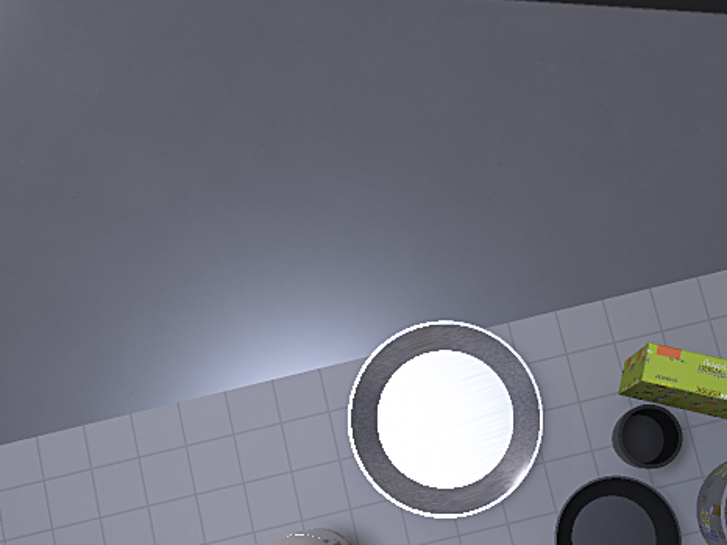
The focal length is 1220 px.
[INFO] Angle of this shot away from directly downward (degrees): 11
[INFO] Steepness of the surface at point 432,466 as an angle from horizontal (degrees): 0
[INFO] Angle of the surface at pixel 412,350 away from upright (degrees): 66
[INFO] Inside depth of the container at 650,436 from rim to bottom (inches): 2
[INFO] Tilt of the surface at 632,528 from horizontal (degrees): 0
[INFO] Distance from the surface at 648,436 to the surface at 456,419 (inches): 5
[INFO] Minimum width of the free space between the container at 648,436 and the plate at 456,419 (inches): 2
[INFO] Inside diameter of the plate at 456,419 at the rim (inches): 5
